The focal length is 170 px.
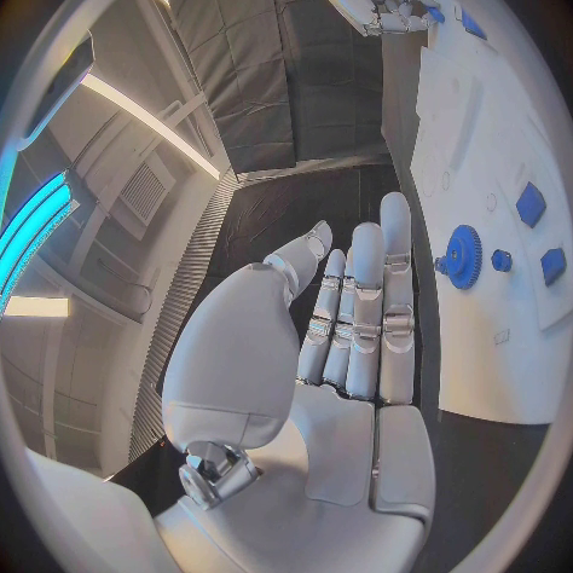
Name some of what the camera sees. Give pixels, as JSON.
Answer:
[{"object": "gear", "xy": [462, 254]}]

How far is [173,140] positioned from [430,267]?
184.0 cm

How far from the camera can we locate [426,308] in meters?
0.237

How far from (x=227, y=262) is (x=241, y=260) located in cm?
11.7

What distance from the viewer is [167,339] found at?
3.788ft

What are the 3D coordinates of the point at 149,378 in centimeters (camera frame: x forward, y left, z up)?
(108.4, 123.5, -66.0)

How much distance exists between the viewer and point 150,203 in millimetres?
1316

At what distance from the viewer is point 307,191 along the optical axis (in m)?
1.003

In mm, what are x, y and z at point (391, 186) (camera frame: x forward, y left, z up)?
(803, -624, 481)

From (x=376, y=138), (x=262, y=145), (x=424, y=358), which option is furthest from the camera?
(x=262, y=145)

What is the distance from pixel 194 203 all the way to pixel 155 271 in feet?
2.554

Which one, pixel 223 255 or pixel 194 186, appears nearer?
pixel 223 255

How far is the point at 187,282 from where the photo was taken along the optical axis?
1269 millimetres

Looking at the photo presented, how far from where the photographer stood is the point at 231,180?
153.0 centimetres

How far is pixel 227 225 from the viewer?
120.1 cm

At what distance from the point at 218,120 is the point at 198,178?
3.398ft

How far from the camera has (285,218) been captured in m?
0.993

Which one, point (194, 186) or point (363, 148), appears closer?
point (363, 148)
